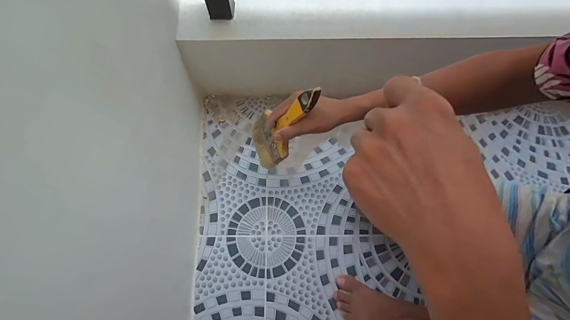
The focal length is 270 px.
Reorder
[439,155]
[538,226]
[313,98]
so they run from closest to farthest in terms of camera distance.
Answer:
[439,155] → [313,98] → [538,226]

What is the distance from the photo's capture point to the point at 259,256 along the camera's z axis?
65.0cm

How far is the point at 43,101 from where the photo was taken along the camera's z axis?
1.580 feet

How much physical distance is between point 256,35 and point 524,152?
78.5cm

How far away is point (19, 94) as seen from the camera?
1.513ft

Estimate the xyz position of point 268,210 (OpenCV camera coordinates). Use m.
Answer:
(-0.041, 0.128, 0.685)

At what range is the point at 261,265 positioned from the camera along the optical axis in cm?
64.3

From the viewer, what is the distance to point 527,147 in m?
0.745

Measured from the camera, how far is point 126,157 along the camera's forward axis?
0.581 meters

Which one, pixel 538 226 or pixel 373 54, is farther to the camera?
pixel 373 54

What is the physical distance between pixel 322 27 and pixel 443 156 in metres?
0.518

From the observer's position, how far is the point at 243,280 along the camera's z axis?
2.076 feet

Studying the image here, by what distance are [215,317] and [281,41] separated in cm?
63.5

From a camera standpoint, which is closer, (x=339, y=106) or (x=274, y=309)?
(x=339, y=106)

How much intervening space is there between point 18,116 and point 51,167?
0.335 ft

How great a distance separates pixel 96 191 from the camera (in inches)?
21.90

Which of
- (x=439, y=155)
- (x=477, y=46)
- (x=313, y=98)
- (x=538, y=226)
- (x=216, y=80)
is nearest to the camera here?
(x=439, y=155)

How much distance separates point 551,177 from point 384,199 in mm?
864

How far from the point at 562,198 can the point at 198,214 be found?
2.353 feet

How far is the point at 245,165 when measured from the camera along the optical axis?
718 mm

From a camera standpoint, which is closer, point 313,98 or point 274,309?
point 313,98

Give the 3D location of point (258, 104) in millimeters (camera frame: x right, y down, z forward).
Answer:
(-76, -161, 773)

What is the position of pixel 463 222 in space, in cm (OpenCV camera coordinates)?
(9.2, 3.2, 13.9)
